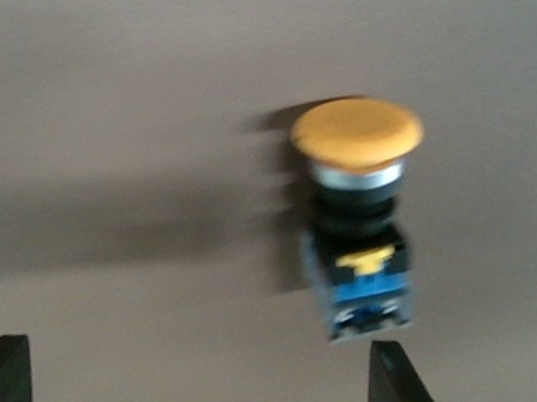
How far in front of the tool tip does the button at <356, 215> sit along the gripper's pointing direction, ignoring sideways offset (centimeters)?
2.7 cm

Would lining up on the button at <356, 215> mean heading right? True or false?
true

